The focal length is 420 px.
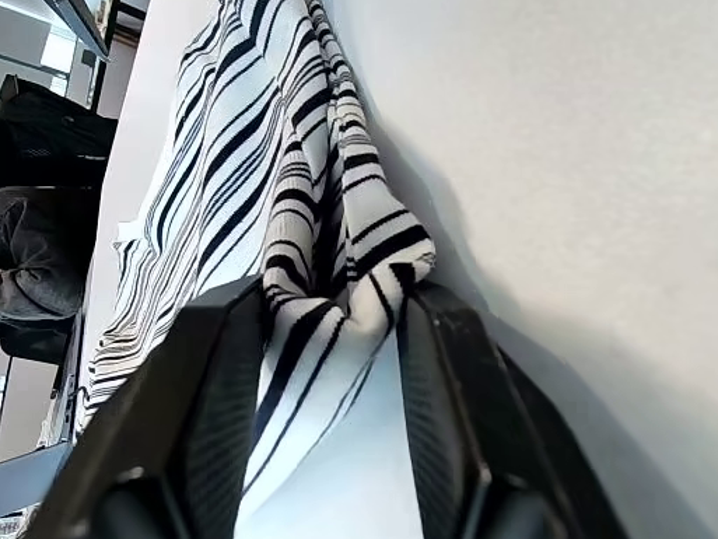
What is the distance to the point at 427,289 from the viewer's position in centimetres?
8.7

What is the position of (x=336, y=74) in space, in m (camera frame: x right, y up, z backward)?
(-0.007, 0.062, -0.134)

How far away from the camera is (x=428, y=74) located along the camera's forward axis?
0.107 meters

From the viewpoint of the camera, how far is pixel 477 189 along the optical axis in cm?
9.0

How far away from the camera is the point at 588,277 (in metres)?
0.071

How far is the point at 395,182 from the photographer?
0.358ft

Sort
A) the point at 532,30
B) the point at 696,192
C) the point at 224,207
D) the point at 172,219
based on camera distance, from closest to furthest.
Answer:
the point at 696,192 → the point at 532,30 → the point at 224,207 → the point at 172,219

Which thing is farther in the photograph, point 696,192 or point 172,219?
point 172,219

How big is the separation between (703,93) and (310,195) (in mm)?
84

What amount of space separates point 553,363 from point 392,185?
0.189 feet

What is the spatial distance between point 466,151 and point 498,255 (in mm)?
25

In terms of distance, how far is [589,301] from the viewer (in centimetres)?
7.1

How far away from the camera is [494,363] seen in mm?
65

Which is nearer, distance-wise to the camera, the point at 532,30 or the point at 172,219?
the point at 532,30

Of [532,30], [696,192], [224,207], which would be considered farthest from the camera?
[224,207]

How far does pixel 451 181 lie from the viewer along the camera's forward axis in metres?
0.095

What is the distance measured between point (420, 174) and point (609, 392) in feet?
0.198

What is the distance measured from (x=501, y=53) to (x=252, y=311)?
0.074 m

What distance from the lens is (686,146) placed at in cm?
6.3

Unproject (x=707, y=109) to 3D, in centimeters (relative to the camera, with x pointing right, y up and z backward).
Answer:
(5.0, 2.3, -6.2)

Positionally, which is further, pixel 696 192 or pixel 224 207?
pixel 224 207

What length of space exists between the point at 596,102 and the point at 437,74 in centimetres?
4.2

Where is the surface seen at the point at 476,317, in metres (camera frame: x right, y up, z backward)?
(0.021, -0.008, -0.076)
